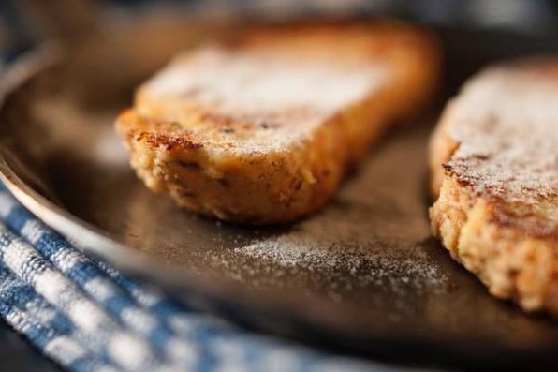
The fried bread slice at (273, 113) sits 35.8 cm from the camera.
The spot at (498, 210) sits 31.0 cm from the camera.
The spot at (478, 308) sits 30.7 cm from the camera.
